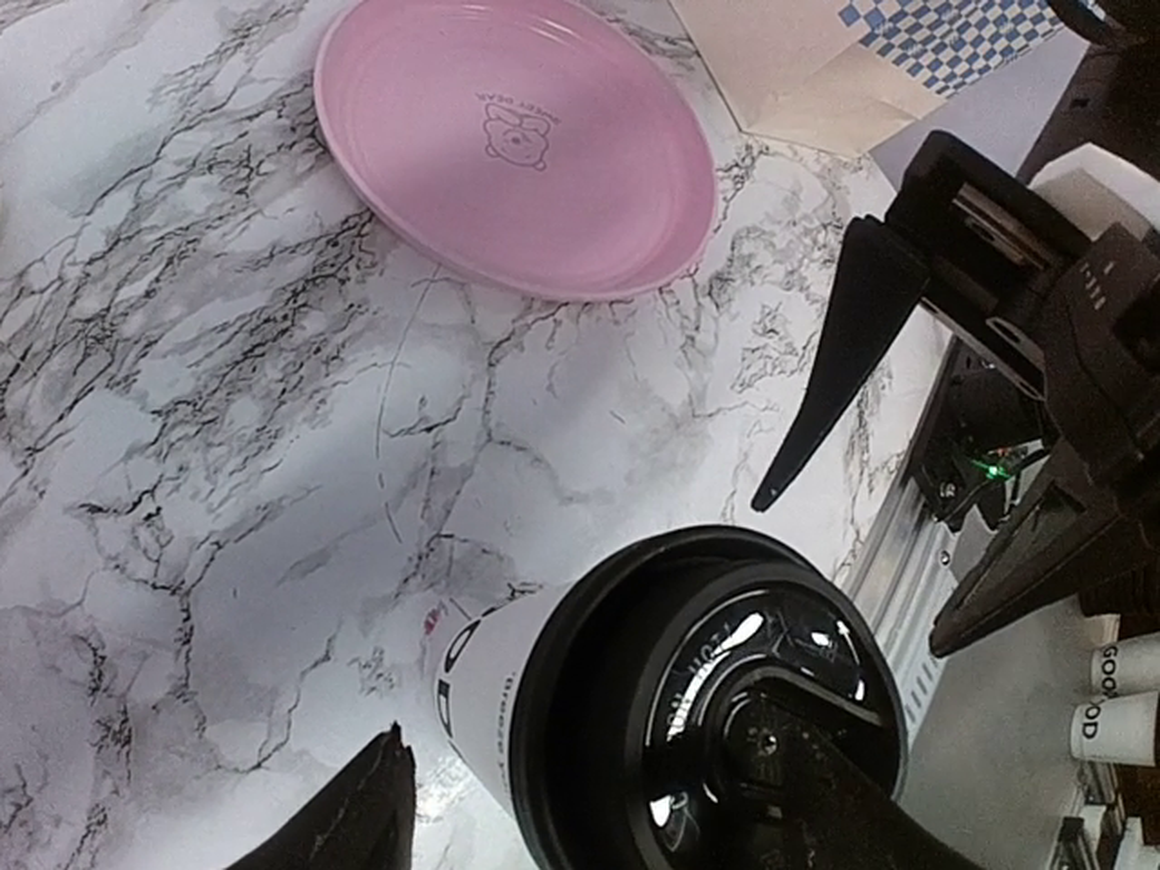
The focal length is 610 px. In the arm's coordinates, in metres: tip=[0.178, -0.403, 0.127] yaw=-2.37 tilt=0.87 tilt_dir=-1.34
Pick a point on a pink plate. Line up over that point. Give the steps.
Pink plate: pixel (504, 131)
Where the gripper would land: (597, 765)
Error right in the image ≈ 0.020 m, ignoring height (the point only appears left of the landing spot because of the viewpoint)
Error up in the image ≈ 0.239 m
Image right, in the arm's axes = (cos(yaw), sin(yaw)) = (cos(-2.37), sin(-2.37)) = (-0.717, -0.697)
Image up, in the arm's axes = (-sin(yaw), cos(yaw)) = (0.697, -0.717)
Move = error right · image right + error up · image up = 0.020 · (-0.717, -0.697) + 0.239 · (0.697, -0.717) = (0.152, -0.185) m
Target = tip + move = (0.178, -0.403) + (0.152, -0.185) = (0.330, -0.588) m
Length of the move = √(0.152² + (-0.185)²) = 0.239 m
Lined up before the move (within 0.02 m)? 0.239 ≥ 0.02, so no
